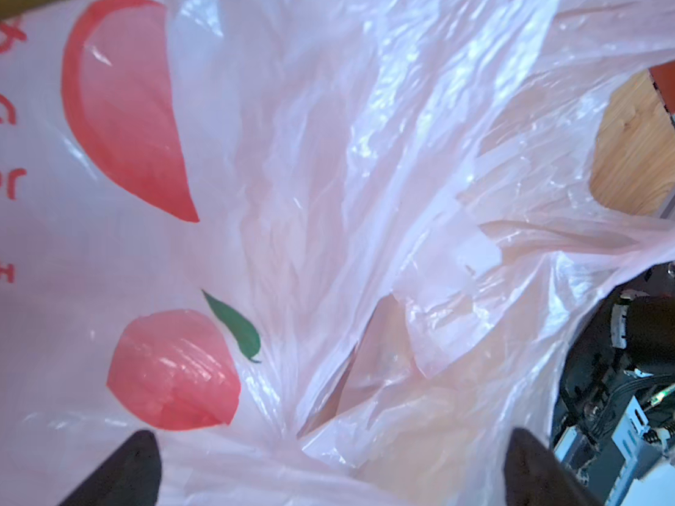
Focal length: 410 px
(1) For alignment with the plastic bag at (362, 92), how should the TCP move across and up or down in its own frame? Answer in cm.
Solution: 1.0 cm to the right, then 6.6 cm up
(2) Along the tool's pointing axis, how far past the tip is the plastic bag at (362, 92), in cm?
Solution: around 5.3 cm
